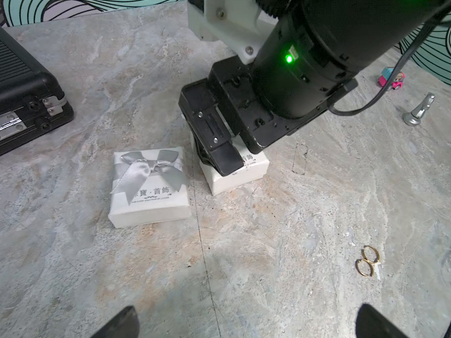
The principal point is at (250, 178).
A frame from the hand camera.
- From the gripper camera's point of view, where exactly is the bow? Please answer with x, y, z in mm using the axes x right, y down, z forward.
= (-114, -16, 228)
